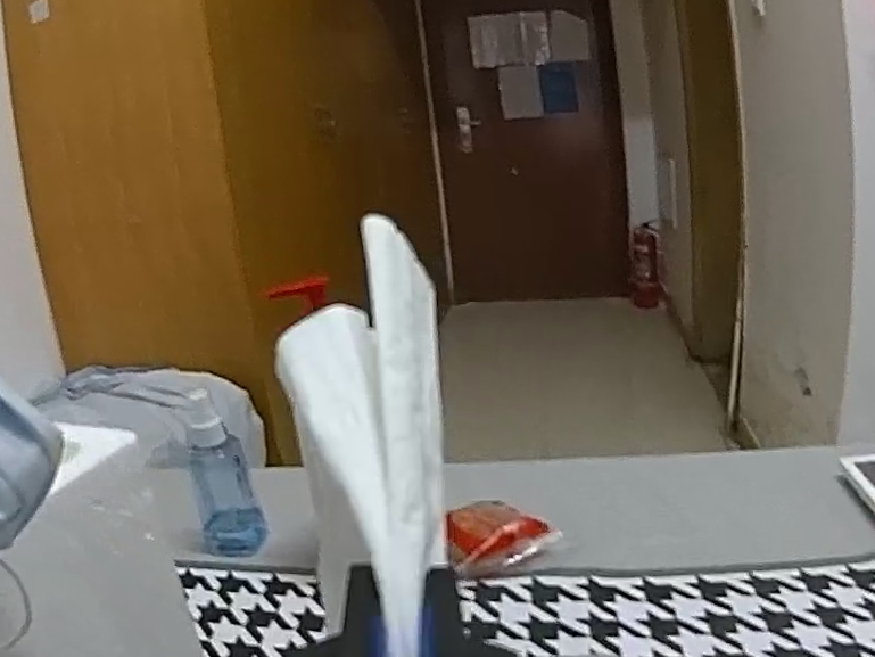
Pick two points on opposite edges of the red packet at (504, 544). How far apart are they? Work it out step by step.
Real size: about 4.9 cm
Opposite edges: (495, 502), (510, 571)
Size in pixels = sqrt((510 - 495)^2 + (571 - 502)^2) = 71 px
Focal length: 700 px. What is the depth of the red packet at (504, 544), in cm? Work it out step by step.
Distance from the camera = focal length * real size / size in pixels = 700 * 4.9 / 71 = 48.3 cm
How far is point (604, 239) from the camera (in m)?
3.728
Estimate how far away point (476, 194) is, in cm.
378.6
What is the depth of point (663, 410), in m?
2.391
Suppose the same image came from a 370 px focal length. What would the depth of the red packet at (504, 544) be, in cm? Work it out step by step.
Distance from the camera = focal length * real size / size in pixels = 370 * 4.9 / 71 = 25.5 cm
